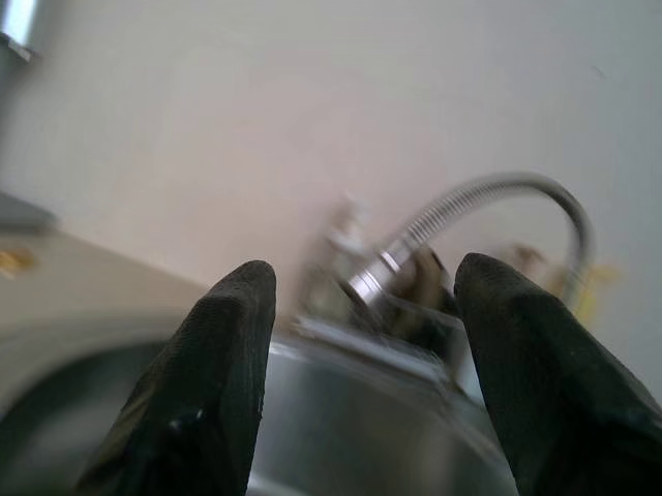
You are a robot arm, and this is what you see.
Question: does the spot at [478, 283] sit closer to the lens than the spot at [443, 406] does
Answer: Yep.

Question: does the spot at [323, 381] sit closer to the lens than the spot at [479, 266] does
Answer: Nope.

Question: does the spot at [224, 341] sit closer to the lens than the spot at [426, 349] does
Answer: Yep.

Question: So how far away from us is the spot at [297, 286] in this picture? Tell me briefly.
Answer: 527mm.

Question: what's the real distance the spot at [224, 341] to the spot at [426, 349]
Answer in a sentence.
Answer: The distance is about 458mm.

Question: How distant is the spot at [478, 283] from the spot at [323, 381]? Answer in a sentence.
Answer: That's roughly 402mm.

